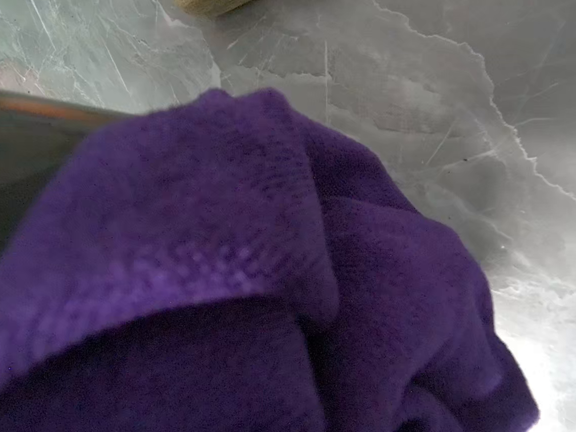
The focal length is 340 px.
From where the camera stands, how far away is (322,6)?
23.0cm

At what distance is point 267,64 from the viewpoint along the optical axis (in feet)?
0.844

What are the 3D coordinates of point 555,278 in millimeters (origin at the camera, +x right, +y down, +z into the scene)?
(149, 33, 173)

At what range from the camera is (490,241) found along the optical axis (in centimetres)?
18.9

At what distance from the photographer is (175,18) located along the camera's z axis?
0.302 metres

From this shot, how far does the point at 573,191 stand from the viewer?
16.6 centimetres

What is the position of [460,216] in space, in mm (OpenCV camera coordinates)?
(106, 0, 196)

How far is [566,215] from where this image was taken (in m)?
0.168

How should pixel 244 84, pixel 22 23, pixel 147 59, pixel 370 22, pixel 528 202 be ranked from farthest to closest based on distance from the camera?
1. pixel 22 23
2. pixel 147 59
3. pixel 244 84
4. pixel 370 22
5. pixel 528 202

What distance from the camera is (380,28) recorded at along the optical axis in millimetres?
212

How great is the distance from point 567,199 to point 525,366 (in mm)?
93

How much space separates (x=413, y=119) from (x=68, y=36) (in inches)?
14.72

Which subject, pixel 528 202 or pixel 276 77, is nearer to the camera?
pixel 528 202

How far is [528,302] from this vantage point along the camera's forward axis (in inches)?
7.10

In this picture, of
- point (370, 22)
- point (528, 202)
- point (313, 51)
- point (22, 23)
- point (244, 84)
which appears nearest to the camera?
point (528, 202)

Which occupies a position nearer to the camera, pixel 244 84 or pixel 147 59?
pixel 244 84

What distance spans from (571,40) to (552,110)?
3.3 centimetres

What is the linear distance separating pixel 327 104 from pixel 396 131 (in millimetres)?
52

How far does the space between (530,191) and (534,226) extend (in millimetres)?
19

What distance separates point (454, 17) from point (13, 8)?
0.495m

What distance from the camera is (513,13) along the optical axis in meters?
0.174

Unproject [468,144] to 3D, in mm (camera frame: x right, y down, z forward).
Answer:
(108, -40, 191)

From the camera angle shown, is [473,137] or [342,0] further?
[342,0]
